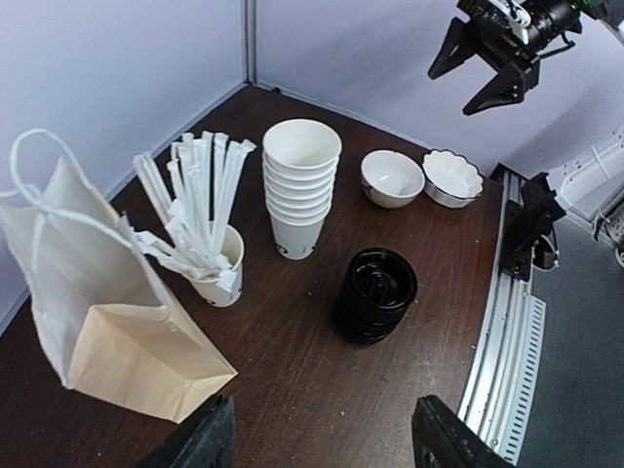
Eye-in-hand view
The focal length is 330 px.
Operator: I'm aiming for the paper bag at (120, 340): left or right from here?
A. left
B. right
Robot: A
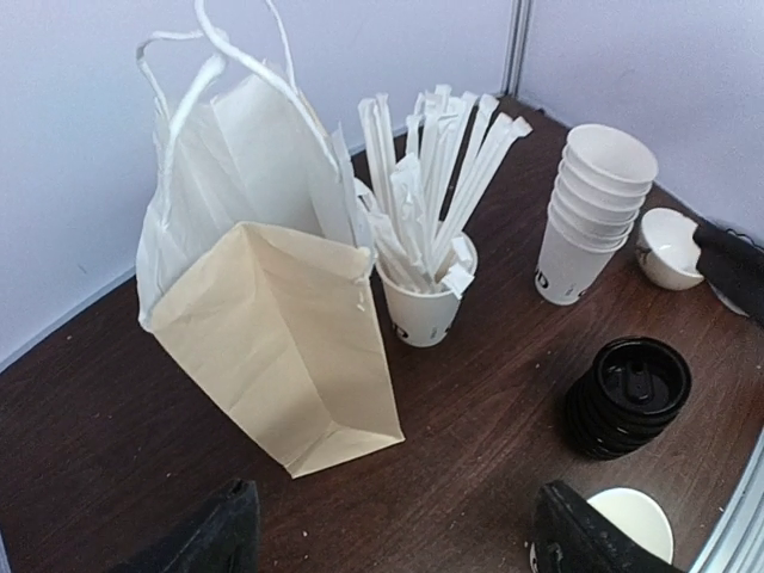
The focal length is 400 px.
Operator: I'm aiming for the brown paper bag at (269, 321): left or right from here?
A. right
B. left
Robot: B
